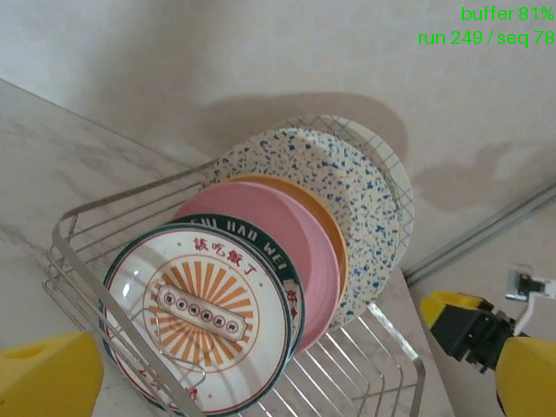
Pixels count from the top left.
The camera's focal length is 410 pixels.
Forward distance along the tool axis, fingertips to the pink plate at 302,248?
Approximately 279 millimeters

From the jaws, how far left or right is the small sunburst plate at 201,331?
91 millimeters left

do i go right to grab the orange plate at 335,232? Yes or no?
Yes

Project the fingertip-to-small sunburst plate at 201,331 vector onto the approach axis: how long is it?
Approximately 209 millimeters

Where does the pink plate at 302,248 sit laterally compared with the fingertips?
2 millimeters right

